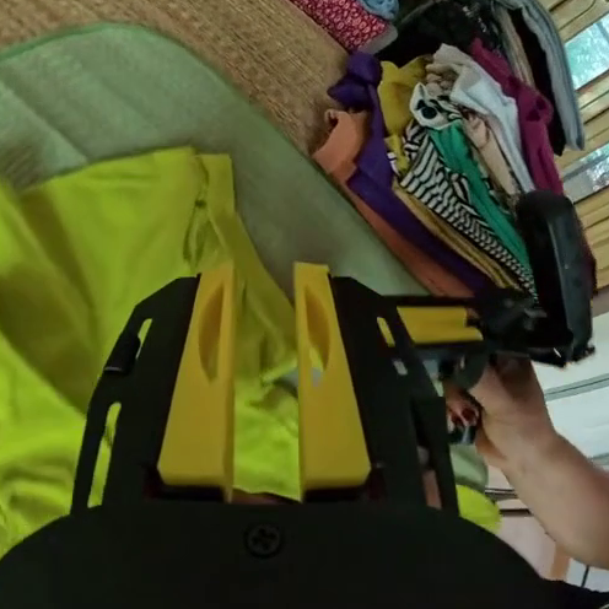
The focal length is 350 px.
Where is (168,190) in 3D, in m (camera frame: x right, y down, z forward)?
(-0.119, -0.100, 0.278)

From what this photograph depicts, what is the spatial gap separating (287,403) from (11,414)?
0.713ft

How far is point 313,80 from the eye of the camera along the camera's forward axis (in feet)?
1.78

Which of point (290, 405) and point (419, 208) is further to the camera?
point (419, 208)

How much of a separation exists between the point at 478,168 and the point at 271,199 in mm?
265

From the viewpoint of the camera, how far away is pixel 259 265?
0.33 m

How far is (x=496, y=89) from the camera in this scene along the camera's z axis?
32.8 centimetres

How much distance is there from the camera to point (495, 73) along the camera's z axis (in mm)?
353

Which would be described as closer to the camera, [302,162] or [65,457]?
[65,457]

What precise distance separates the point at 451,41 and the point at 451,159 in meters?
0.46

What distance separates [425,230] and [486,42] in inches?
21.82

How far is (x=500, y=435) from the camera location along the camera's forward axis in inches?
8.16

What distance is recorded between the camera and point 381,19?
0.62 meters

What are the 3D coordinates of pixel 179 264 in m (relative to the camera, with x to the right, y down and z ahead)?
(-0.101, -0.032, 0.267)

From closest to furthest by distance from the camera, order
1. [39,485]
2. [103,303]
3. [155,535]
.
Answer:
[155,535] < [39,485] < [103,303]

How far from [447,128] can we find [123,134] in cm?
38.4

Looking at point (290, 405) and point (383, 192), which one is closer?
point (290, 405)

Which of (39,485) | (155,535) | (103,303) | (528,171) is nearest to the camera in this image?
(155,535)

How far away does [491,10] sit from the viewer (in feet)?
1.79

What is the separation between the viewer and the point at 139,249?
0.818 ft

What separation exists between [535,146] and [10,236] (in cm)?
52.4

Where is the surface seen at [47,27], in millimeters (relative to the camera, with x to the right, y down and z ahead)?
(-282, -311, 237)

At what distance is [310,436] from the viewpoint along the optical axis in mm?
72
